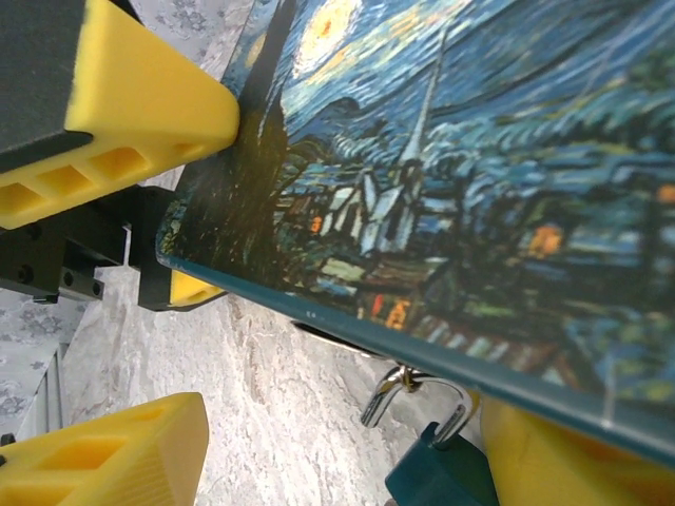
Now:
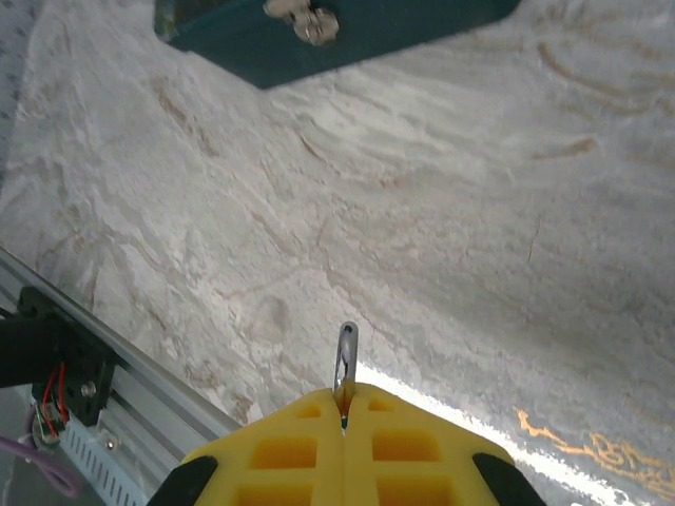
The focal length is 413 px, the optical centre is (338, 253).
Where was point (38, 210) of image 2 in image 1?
[96, 351]
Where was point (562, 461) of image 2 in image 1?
out of view
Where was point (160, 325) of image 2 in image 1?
out of view
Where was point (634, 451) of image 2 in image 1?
out of view
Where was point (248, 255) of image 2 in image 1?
out of view
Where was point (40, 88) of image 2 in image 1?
hidden
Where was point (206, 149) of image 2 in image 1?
[250, 381]
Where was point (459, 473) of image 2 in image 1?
on the gripper
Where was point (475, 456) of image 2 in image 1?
on the gripper
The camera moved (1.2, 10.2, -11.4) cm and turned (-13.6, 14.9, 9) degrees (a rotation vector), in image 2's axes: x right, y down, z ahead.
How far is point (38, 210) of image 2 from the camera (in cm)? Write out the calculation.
Match in image 1: (96, 351)
Lens distortion: small
With the camera's turn undone = (96, 351) rotated by (13.6, -14.9, -9) degrees = (-47, 313)
Parallax in y = 313 − 210 = 103 px
Pixels from centre = 313 − 253 = 60 px
Depth = (focal length × move down − pixels from centre × move ahead) ÷ parallax = (413 × 10.2 − 60 × (-11.4)) ÷ 103 = (4212.6 − (-684)) ÷ 103 = 4896.6 ÷ 103 = 47.5 cm
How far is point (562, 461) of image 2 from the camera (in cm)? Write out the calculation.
Match in image 1: out of view, so can't triangulate
Depth by eye ≈ 16.3 cm
